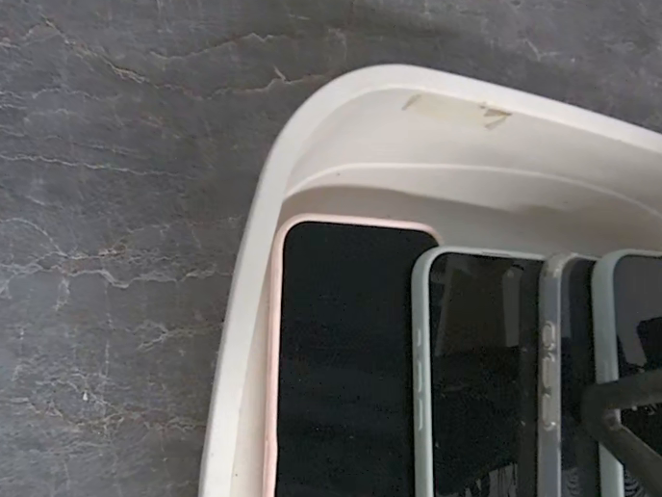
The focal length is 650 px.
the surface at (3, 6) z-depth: 10 inches
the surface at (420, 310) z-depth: 10 inches
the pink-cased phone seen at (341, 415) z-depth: 10 inches
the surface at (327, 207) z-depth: 12 inches
